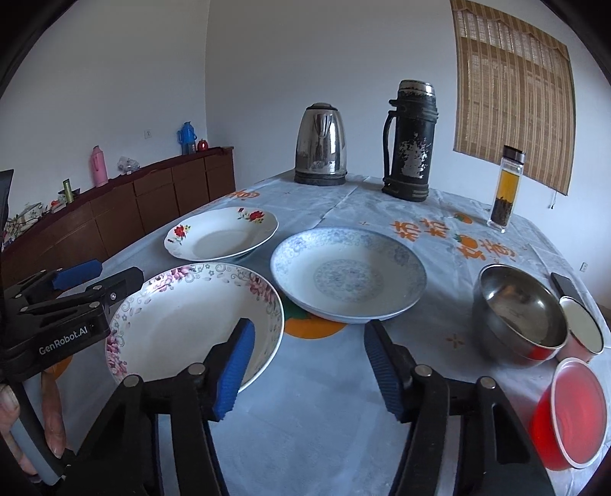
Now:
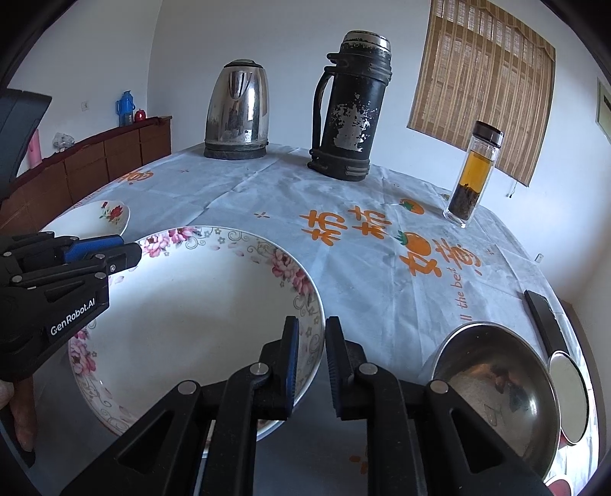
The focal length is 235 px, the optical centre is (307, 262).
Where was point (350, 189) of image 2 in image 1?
[417, 207]
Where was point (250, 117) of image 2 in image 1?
[333, 151]
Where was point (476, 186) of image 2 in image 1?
[509, 198]
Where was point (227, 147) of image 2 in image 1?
[316, 175]
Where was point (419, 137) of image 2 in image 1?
[464, 158]
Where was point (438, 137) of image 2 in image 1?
[482, 157]
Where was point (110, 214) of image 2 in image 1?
[249, 216]
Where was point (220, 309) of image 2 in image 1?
[361, 268]
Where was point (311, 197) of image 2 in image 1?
[392, 212]
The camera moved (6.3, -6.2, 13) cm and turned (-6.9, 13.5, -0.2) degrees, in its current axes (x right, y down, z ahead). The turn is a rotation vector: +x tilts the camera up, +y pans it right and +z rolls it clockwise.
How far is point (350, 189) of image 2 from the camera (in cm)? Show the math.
In image 1: (417, 207)
Lens distortion: too large to triangulate
Depth ~ 41.4 cm
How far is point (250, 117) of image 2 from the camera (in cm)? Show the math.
In image 1: (333, 151)
Lens distortion: too large to triangulate
Depth ~ 44.4 cm
